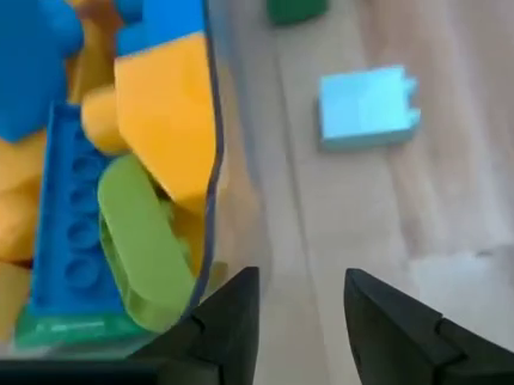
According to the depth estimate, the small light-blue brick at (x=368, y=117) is 0.178 meters from the camera.
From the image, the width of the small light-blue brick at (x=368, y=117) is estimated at 0.040 meters.
